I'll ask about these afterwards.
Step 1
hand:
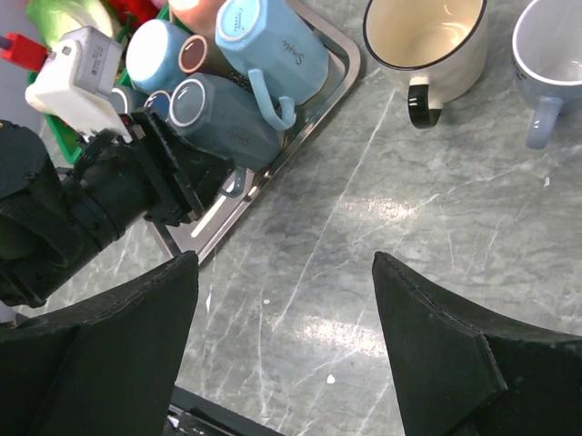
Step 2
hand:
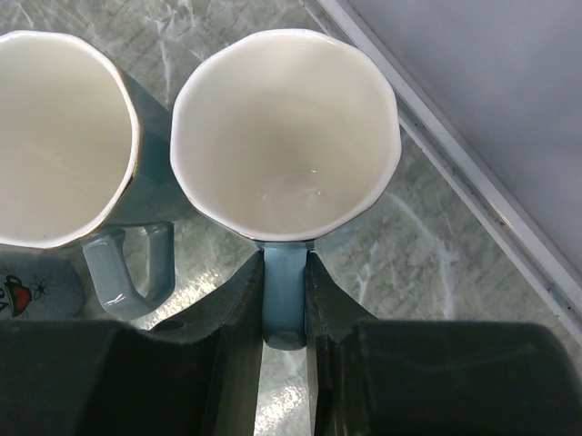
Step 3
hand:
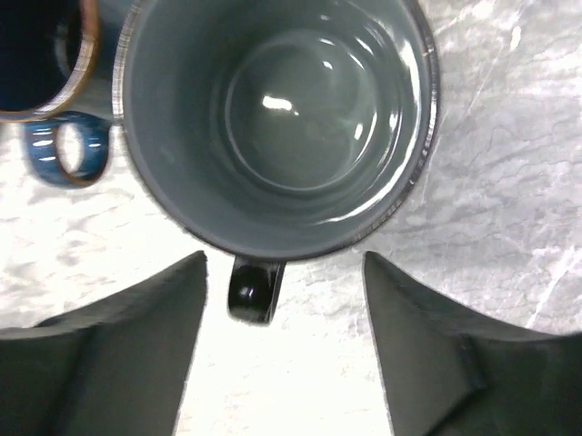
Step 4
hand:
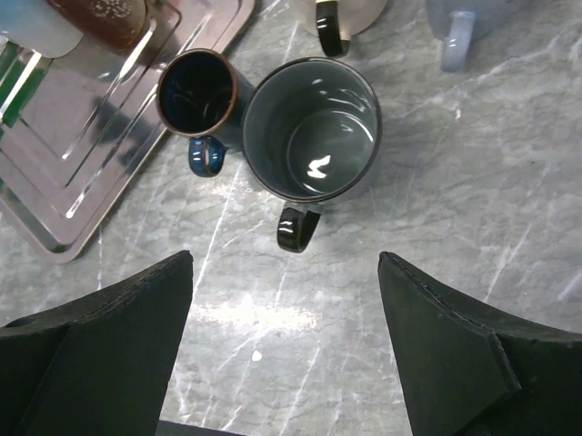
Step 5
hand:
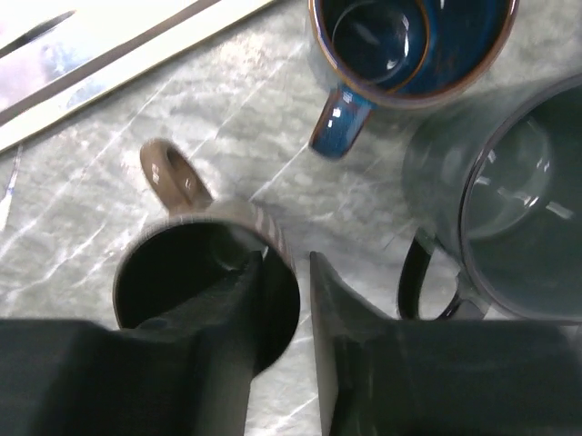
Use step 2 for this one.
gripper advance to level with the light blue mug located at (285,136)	41 millimetres
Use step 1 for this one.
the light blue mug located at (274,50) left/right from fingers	left: 18 millimetres
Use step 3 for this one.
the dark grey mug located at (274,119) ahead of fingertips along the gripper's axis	71 millimetres
